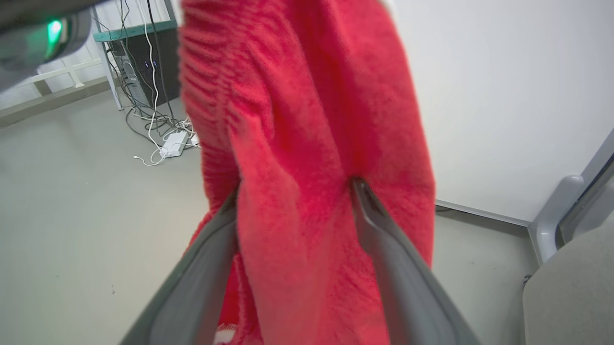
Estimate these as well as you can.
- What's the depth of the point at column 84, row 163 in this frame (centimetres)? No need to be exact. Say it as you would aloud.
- one hundred fourteen centimetres
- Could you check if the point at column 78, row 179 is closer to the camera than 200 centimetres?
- yes
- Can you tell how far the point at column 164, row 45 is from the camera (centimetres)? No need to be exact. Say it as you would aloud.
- one hundred fifty-nine centimetres
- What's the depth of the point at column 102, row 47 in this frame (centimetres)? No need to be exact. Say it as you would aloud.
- one hundred thirty-five centimetres
